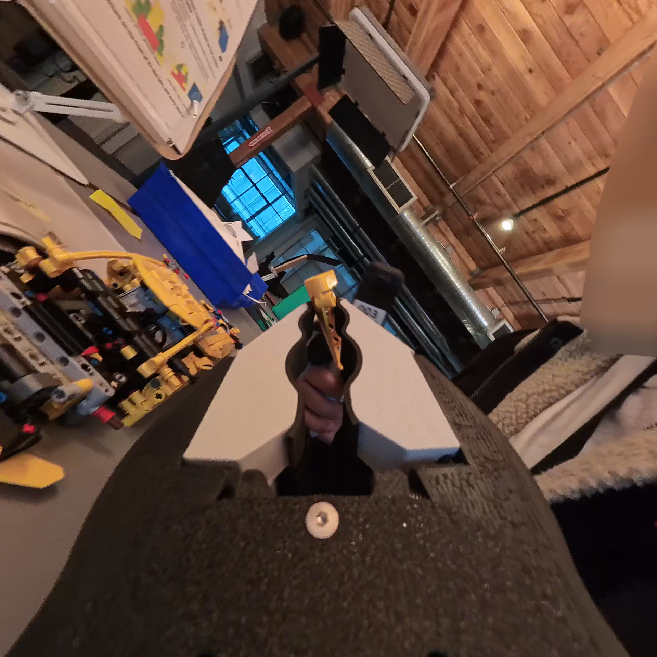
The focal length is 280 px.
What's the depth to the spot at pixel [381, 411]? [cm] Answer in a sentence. In this image, the depth of the spot at pixel [381, 411] is roughly 7.5 centimeters.
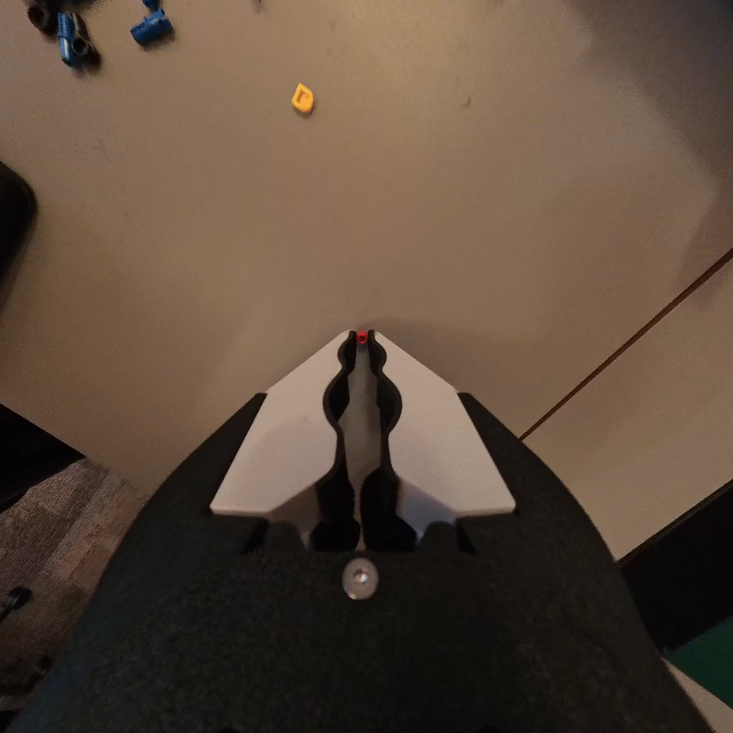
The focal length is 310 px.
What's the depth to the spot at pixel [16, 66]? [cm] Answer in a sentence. In this image, the depth of the spot at pixel [16, 66] is roughly 12.8 centimeters.
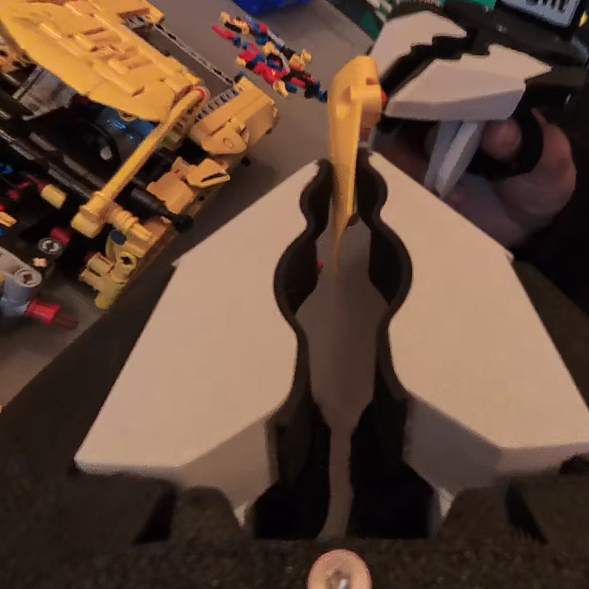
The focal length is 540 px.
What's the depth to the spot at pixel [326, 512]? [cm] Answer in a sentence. In this image, the depth of the spot at pixel [326, 512] is roughly 22.1 centimeters.
